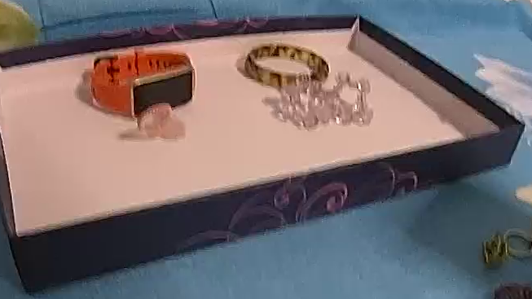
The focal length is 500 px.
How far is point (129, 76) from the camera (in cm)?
32.3
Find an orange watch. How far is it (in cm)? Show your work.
Location: (129, 82)
Edges: (92, 91), (193, 74)
Apparent size = √((193 − 92)² + (91 − 74)²) = 102 px
Real size ≈ 6.1 cm
Depth = focal length × real size / apparent size = 500 × 6.1 / 102 = 29.9 cm
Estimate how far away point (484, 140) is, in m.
0.260
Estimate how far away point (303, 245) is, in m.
0.222
